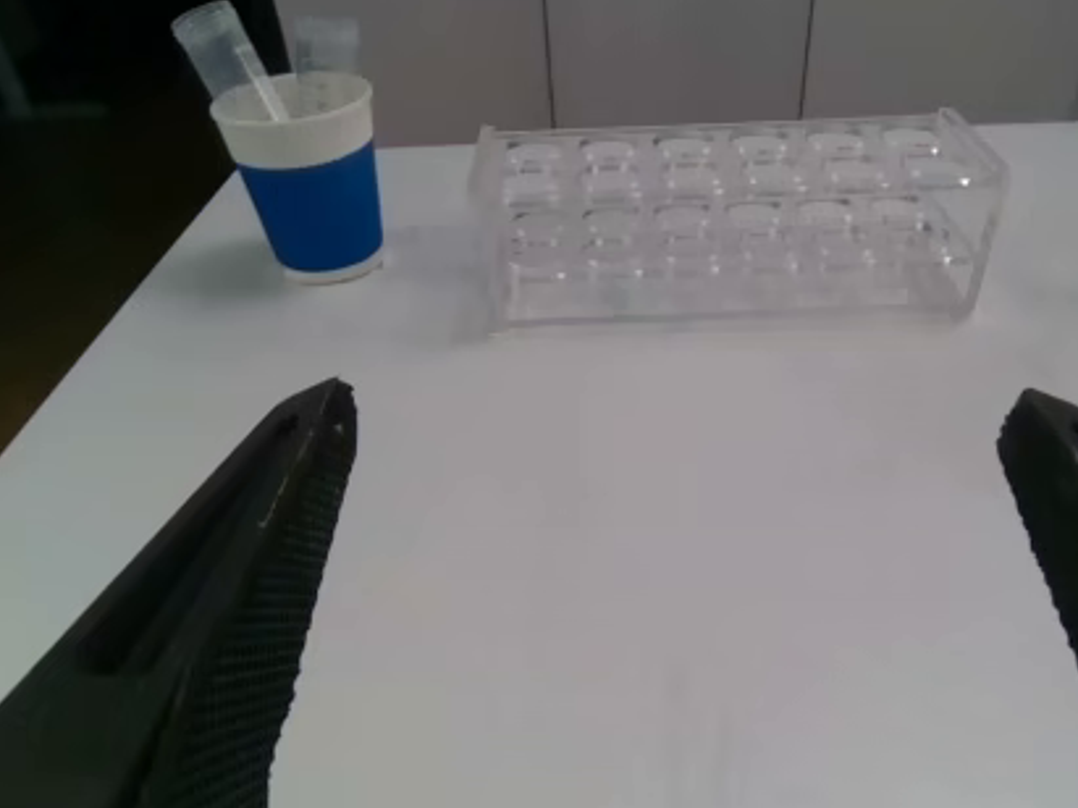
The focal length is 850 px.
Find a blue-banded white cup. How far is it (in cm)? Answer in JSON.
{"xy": [302, 156], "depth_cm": 40.6}
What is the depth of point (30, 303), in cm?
202.1
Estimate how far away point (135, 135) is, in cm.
277.4
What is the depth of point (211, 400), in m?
0.386
